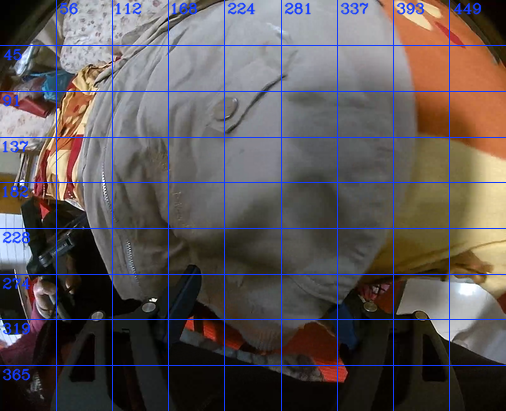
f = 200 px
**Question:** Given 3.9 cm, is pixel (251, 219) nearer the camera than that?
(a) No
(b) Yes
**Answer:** a

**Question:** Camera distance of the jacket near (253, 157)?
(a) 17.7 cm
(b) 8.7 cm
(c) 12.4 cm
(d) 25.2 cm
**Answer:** b

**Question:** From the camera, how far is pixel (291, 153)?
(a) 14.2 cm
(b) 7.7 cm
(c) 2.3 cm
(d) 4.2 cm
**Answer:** b

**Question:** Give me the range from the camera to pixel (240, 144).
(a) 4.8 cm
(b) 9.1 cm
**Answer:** b

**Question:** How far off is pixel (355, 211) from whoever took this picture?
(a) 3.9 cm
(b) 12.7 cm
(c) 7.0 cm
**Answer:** c

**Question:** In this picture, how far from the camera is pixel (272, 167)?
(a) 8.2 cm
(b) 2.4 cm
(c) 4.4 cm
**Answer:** a

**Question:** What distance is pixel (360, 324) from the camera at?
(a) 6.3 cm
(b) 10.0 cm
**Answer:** a

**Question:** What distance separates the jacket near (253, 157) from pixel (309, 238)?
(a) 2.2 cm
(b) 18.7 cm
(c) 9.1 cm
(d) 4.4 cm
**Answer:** d

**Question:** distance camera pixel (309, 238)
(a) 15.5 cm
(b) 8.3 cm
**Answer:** b

